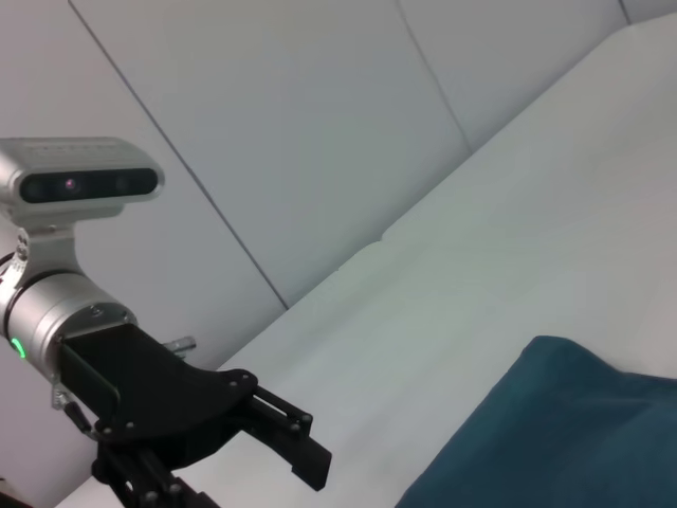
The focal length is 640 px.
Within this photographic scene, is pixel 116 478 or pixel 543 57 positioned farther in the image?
pixel 543 57

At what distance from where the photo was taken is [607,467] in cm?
37.2

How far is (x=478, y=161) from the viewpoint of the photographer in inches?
37.48

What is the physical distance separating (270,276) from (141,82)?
0.971 feet

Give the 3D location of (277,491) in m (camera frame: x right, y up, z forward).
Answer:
(-0.055, -0.193, 0.530)

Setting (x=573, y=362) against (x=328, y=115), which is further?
(x=328, y=115)

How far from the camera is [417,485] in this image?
445mm

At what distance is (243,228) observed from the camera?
858 mm

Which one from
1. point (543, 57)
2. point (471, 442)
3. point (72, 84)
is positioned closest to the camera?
point (471, 442)

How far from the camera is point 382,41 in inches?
36.22

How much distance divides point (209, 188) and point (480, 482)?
1.782ft

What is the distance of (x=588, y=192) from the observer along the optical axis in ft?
2.203

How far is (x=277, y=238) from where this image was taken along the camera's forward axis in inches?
34.62

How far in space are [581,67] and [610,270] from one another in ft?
2.067

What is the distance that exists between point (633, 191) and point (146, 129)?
0.547m

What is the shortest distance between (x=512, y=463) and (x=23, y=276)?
0.320 meters

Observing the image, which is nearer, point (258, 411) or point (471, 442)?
point (258, 411)

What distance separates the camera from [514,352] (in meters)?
0.510

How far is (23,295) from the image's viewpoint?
0.373 m

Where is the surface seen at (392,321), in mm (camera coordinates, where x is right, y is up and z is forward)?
(51, -68, 674)

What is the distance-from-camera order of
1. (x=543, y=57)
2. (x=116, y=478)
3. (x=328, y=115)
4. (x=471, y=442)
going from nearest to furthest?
(x=116, y=478), (x=471, y=442), (x=328, y=115), (x=543, y=57)

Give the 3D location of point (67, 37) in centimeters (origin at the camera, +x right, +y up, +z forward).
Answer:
(-31.0, 24.5, 72.4)

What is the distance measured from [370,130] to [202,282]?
32.3 cm
